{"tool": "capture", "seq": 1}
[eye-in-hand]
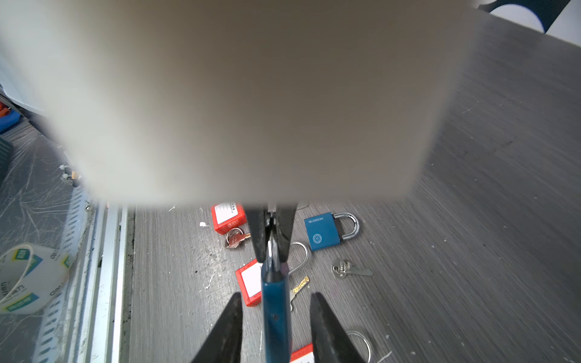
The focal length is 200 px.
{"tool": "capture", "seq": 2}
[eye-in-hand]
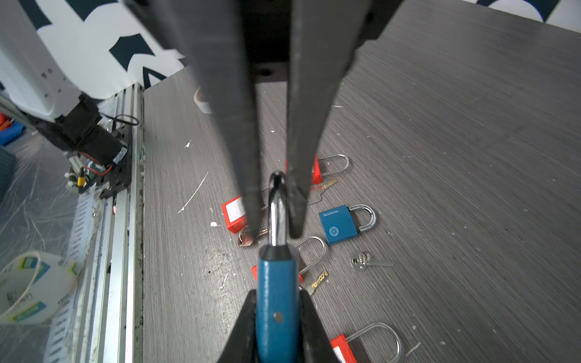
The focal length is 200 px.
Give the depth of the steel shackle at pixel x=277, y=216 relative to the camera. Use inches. about 2.7 in
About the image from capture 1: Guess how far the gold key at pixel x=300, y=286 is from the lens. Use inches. about 9.1 in
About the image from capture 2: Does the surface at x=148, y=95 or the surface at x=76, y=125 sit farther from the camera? the surface at x=148, y=95
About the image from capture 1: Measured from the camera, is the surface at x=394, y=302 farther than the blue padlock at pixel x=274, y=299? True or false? true
